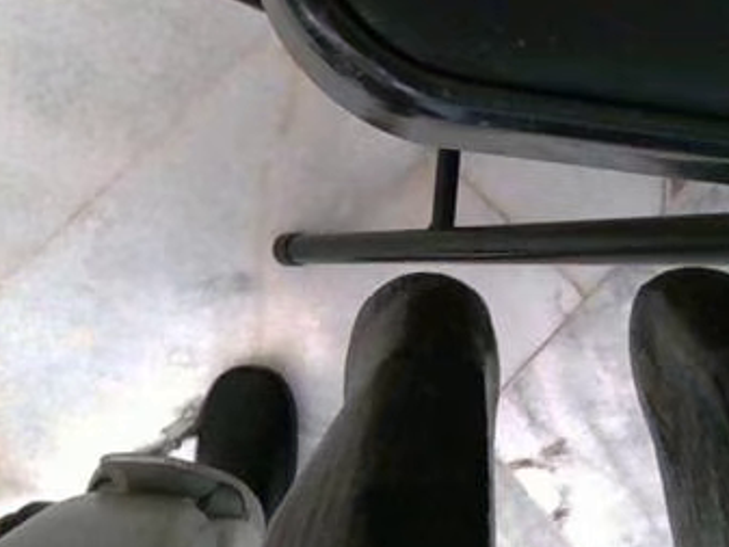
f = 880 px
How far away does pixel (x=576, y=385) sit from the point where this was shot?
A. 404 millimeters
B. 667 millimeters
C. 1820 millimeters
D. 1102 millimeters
B. 667 millimeters
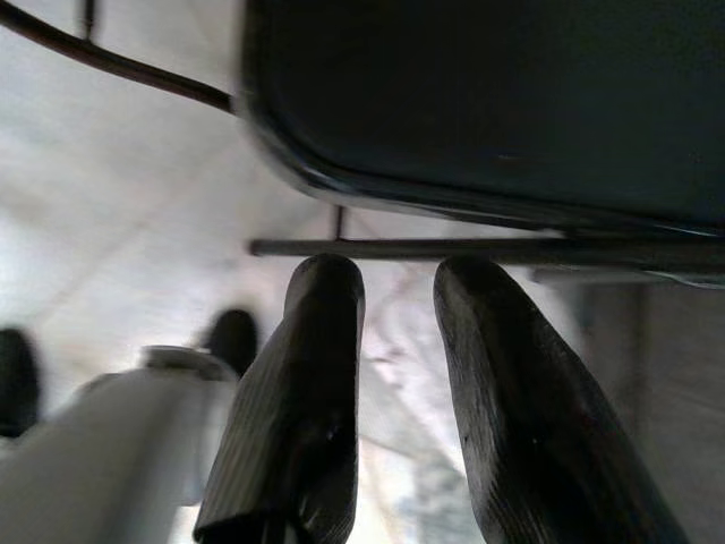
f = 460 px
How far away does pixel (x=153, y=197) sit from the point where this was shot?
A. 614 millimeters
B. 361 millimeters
A. 614 millimeters
